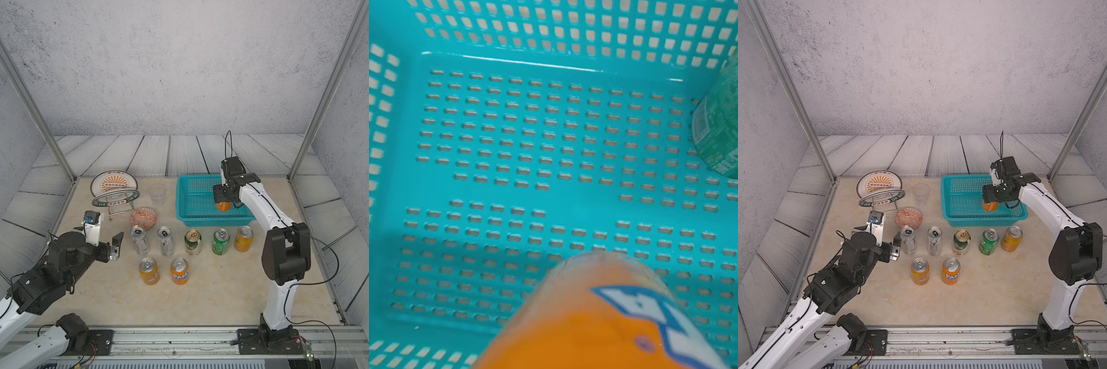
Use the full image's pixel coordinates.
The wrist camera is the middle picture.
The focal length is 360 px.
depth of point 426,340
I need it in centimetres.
about 25.4 cm
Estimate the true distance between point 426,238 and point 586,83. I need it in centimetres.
about 15.7 cm
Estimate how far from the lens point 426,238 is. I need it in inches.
about 10.8 in
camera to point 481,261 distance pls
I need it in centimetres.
about 26.3 cm
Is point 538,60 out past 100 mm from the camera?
yes
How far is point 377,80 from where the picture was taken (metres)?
about 0.258 m
